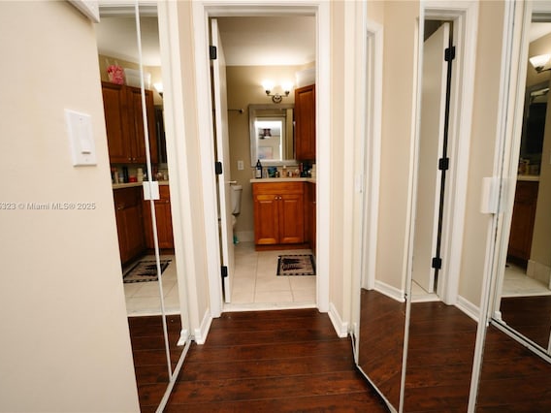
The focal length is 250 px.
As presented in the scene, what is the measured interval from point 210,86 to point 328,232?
133 centimetres

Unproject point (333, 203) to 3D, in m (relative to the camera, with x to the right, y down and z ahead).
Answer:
(0.41, -0.02, 1.75)

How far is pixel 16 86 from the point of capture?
0.47m

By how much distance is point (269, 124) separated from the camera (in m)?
3.74

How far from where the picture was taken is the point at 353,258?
4.85 feet

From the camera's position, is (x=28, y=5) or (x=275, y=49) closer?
(x=28, y=5)

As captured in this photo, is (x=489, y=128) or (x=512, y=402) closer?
(x=489, y=128)

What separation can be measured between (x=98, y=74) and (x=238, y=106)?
324 centimetres

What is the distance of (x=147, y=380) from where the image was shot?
1062 mm

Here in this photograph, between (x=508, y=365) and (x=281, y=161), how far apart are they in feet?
10.8

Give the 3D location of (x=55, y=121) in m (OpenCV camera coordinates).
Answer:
(-0.47, -0.18, 0.55)

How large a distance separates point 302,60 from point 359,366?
3.66m

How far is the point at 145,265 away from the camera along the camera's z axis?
3.55 ft

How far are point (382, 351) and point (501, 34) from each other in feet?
4.54

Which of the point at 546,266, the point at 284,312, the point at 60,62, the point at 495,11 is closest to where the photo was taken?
the point at 60,62

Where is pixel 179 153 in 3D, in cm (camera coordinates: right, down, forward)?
(-55, -30, 144)

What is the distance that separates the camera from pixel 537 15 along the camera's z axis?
2.03 feet

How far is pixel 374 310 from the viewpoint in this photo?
1.33m

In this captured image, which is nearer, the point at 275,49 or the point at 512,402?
the point at 512,402

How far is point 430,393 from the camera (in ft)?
3.55

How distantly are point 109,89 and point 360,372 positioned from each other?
65.6 inches

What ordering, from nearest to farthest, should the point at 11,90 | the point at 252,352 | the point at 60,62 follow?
1. the point at 11,90
2. the point at 60,62
3. the point at 252,352

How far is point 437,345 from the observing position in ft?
3.27
